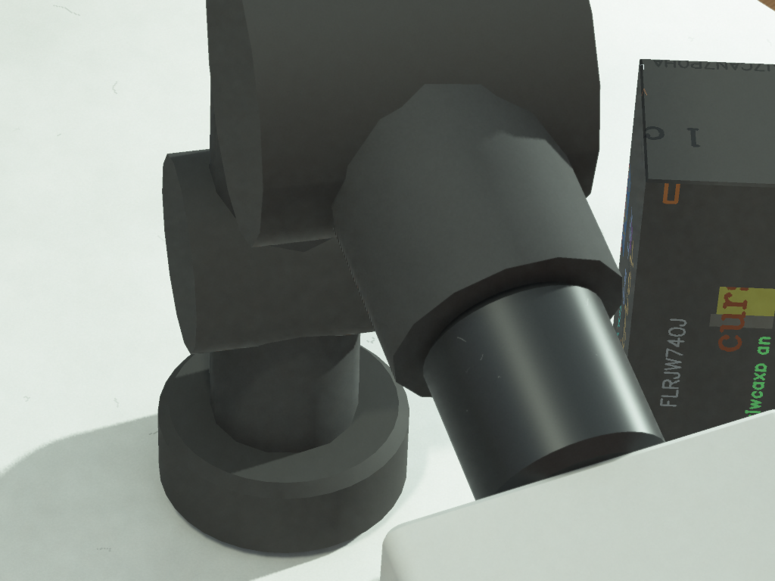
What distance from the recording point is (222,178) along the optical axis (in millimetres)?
1105

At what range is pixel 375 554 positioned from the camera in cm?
118.8

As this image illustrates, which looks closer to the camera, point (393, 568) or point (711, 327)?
point (393, 568)

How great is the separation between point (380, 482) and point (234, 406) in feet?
0.196

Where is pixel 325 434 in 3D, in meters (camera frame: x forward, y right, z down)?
(1.177, -0.022, 0.051)

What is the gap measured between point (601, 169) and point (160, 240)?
18.5cm

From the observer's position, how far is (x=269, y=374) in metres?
1.152

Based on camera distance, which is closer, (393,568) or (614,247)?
(393,568)

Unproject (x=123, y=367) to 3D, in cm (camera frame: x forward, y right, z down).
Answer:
(125.9, -10.0, 2.9)

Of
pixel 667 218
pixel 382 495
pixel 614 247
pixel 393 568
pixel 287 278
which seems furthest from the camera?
pixel 614 247

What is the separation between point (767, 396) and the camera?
108.8cm

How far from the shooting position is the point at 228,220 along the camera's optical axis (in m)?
1.109

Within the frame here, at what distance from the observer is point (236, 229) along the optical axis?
3.638ft

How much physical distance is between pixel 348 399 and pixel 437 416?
75mm

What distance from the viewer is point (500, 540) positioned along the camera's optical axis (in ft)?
2.192

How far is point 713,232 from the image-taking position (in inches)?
41.08

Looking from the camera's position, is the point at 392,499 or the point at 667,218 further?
the point at 392,499

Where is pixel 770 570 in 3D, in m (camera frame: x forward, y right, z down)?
(0.667, 0.077, 0.056)

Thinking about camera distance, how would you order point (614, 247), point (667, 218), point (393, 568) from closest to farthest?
point (393, 568)
point (667, 218)
point (614, 247)

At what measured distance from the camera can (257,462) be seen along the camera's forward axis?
3.846 feet

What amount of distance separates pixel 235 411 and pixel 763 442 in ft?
1.661

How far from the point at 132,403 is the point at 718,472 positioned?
0.590m

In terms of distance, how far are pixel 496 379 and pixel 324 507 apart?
0.491m
